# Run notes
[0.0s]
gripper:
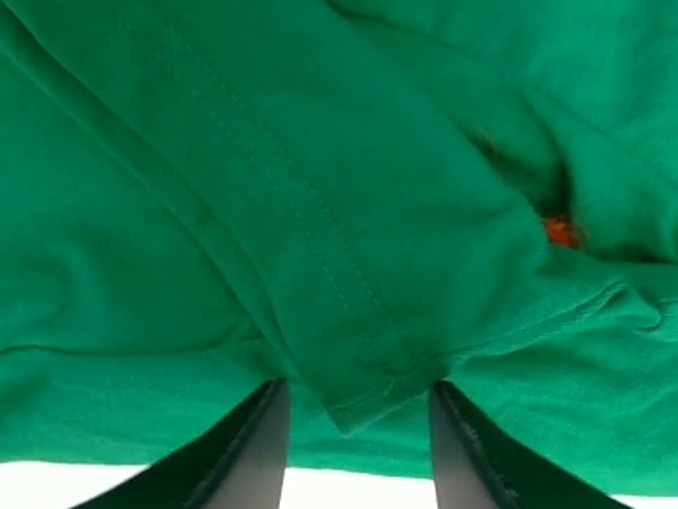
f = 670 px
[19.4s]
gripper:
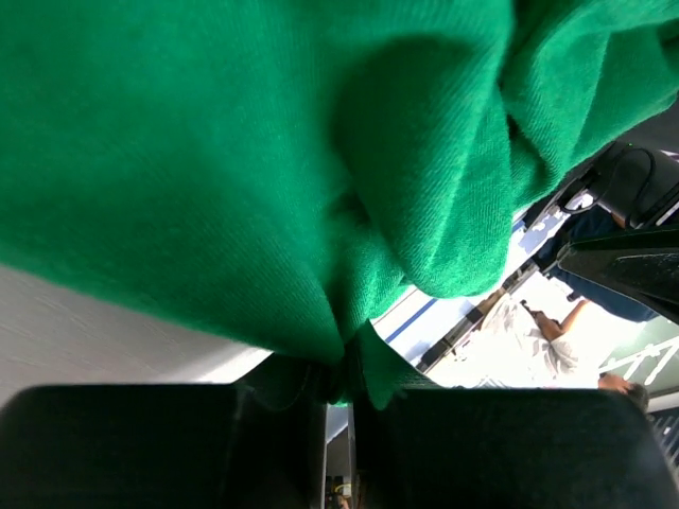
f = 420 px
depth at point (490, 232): 9.5 cm
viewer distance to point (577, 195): 38.2 cm
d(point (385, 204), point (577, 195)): 36.3 cm
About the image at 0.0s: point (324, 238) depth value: 14.8 cm
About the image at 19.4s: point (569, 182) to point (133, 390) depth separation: 32.9 cm
